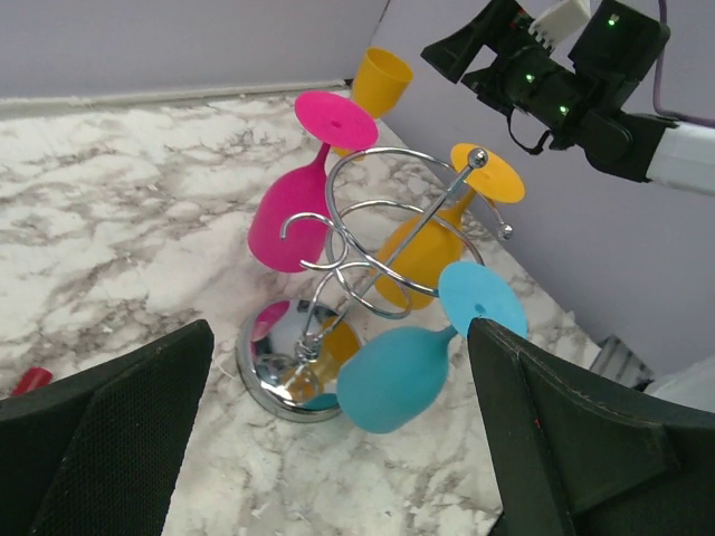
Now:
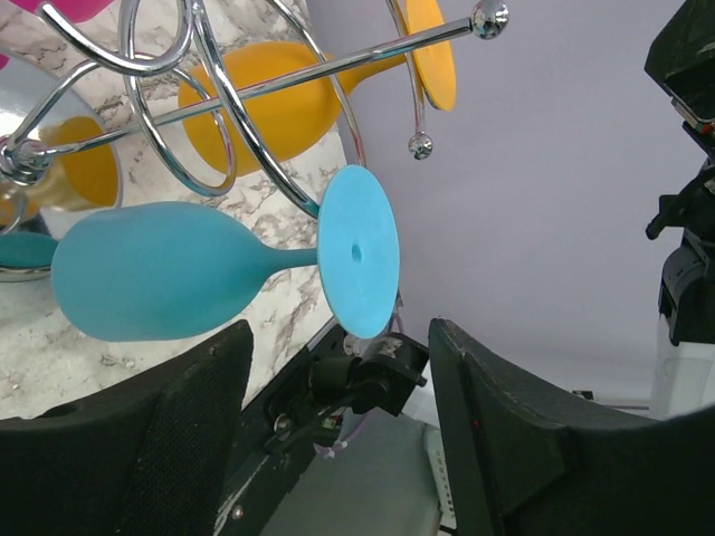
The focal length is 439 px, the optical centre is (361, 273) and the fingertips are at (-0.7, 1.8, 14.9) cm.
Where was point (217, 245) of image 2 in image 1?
[408, 343]
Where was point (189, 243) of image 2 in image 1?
[394, 349]
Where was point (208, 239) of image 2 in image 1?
[403, 342]
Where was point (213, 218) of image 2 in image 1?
[403, 330]
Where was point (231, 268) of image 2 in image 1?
[421, 352]
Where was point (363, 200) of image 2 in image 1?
[475, 278]
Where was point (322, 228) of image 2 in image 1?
[444, 300]
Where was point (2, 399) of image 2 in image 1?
[337, 495]
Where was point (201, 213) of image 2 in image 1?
[396, 332]
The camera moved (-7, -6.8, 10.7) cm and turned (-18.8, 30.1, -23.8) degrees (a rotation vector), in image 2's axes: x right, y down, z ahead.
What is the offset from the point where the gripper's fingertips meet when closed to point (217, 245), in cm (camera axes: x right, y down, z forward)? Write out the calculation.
In image 1: (408, 343)
Lens distortion: small
With the camera's turn undone = (408, 343) rotated by (18.8, -30.1, 23.8) degrees = (166, 160)
Disparity in y = 160 - 245 = -85 px
Pixels from centre = 160 - 273 = -113 px
Depth = (focal length * move down - pixels from centre * move ahead) / disparity = (439 * (-6.8) - (-113) * 10.7) / (-85) = (-2985.2 - (-1209.1)) / (-85) = -1776.1 / (-85) = 20.9 cm
Right of the camera = (x - centre x) * depth / focal length = (217 - 361) * 20.9 / 439 = -6.9 cm
Down from the camera = (y - centre y) * depth / focal length = (245 - 273) * 20.9 / 439 = -1.3 cm
From the fingertips = (right, down, depth) - fingertips = (-6.9, -1.3, 20.9) - (-0.7, 1.8, 14.9) = (-6.2, -3.1, 6.0) cm
Between the fingers? no
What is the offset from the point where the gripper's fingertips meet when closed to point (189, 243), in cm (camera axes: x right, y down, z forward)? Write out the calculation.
In image 1: (394, 349)
Lens distortion: small
With the camera's turn undone = (394, 349) rotated by (18.8, -30.1, 23.8) degrees = (147, 159)
Disparity in y = 159 - 243 = -84 px
Pixels from centre = 159 - 273 = -114 px
Depth = (focal length * move down - pixels from centre * move ahead) / disparity = (439 * (-6.8) - (-114) * 10.7) / (-84) = (-2985.2 - (-1219.8)) / (-84) = -1765.4 / (-84) = 21.0 cm
Right of the camera = (x - centre x) * depth / focal length = (189 - 361) * 21.0 / 439 = -8.2 cm
Down from the camera = (y - centre y) * depth / focal length = (243 - 273) * 21.0 / 439 = -1.4 cm
From the fingertips = (right, down, depth) - fingertips = (-8.2, -1.4, 21.0) - (-0.7, 1.8, 14.9) = (-7.5, -3.2, 6.1) cm
Between the fingers? no
